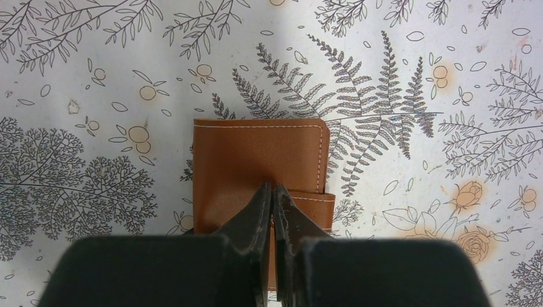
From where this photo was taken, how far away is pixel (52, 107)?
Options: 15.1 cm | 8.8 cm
15.1 cm
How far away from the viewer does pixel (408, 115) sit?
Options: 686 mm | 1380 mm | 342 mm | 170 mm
170 mm
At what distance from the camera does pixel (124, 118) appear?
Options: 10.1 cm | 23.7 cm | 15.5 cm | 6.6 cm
15.5 cm
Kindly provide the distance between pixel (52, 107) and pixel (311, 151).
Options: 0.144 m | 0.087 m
0.144 m
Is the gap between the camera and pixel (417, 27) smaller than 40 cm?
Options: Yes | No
Yes
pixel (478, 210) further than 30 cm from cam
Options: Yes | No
No
